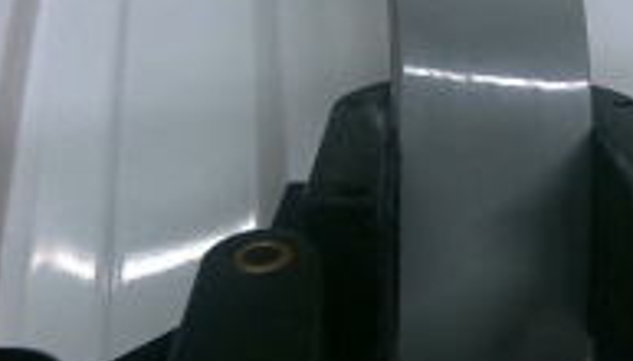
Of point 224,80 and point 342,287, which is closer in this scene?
point 342,287

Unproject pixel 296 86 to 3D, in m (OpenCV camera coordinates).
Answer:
(-0.003, -0.018, 0.138)

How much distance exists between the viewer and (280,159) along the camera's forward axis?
13.2 centimetres

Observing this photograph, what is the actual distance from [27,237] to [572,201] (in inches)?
3.73

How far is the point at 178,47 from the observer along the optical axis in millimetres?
146

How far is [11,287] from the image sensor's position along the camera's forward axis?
12.8cm

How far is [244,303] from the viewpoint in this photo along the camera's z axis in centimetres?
6.7

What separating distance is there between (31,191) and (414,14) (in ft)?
0.277

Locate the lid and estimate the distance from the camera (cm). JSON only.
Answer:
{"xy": [100, 57], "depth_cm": 14.7}

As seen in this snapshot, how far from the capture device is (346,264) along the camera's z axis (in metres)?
0.076

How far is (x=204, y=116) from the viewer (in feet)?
0.454

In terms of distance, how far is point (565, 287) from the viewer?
85 millimetres

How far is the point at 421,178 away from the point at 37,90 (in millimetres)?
92

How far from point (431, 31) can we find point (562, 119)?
0.062ft

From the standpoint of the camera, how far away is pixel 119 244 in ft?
0.427

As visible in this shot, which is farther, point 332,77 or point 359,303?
point 332,77

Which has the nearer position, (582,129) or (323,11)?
(582,129)

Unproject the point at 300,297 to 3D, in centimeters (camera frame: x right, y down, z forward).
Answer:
(-0.1, 1.1, 6.7)
